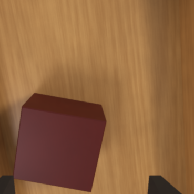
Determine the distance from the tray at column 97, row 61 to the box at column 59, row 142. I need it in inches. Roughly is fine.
3 in
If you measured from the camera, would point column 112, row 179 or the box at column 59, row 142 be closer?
the box at column 59, row 142
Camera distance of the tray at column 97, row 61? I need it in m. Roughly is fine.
0.23 m
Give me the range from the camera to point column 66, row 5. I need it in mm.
219 mm
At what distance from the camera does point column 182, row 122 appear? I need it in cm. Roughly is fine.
25 cm
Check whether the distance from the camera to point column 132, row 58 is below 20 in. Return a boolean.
true
